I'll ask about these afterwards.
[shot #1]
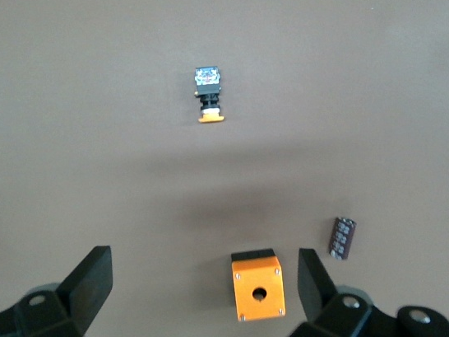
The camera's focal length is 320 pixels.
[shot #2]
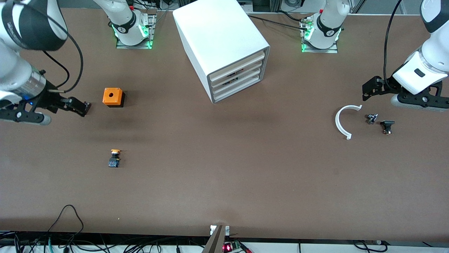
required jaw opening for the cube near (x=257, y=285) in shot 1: 7.4 centimetres
